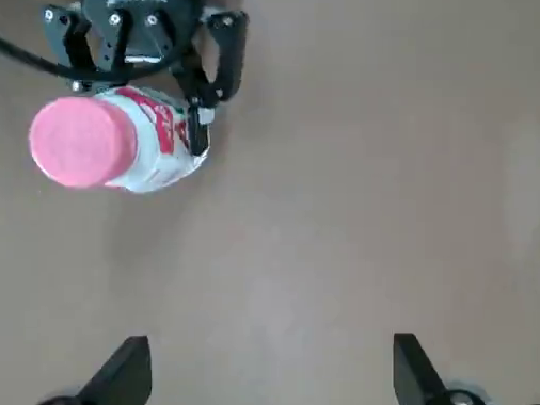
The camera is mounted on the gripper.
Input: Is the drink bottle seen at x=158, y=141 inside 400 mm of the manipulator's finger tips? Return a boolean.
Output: true
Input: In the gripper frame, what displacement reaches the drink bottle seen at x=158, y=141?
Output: left: 76 mm, up: 74 mm and forward: 102 mm
